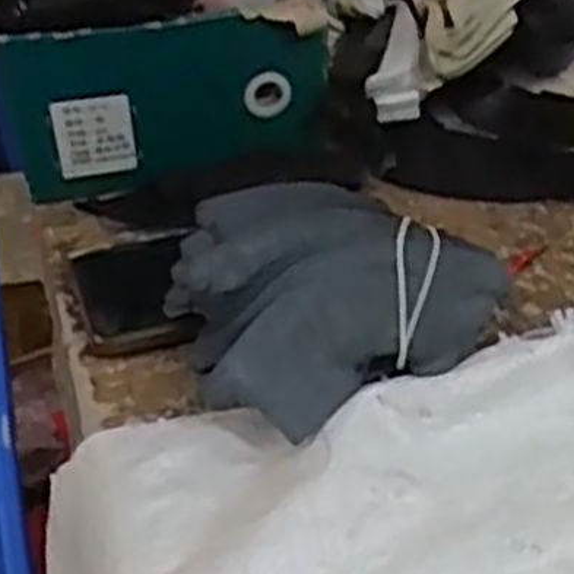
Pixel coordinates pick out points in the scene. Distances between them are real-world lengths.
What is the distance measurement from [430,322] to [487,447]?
58 millimetres

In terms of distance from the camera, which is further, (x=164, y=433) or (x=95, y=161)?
(x=95, y=161)

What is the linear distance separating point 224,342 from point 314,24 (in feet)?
0.78

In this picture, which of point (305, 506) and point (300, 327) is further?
point (300, 327)

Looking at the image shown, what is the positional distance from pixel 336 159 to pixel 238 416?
222 millimetres

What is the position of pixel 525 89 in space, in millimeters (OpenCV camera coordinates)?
(140, -116, 648)

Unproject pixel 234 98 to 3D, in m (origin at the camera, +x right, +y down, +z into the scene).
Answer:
(-0.029, -0.104, 0.616)

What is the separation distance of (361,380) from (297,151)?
22.2cm

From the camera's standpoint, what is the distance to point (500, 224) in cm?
58.2

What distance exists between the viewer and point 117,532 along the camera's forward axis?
41.8 centimetres

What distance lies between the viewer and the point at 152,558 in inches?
15.62

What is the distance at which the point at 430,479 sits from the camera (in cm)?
41.7

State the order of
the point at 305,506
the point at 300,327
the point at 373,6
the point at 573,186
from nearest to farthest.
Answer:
the point at 305,506 → the point at 300,327 → the point at 573,186 → the point at 373,6

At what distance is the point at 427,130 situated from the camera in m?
0.63

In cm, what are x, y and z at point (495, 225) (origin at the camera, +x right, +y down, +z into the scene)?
(11.0, -3.2, 58.0)

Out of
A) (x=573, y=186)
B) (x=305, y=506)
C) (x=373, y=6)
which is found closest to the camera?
(x=305, y=506)

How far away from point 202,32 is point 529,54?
0.19m

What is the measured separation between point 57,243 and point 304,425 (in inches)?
8.41

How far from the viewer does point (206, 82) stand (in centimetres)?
60.6

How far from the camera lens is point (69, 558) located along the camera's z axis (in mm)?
444

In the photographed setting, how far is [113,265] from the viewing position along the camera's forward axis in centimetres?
67.8

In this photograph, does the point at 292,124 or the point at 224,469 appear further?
the point at 292,124

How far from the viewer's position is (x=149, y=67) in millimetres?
586
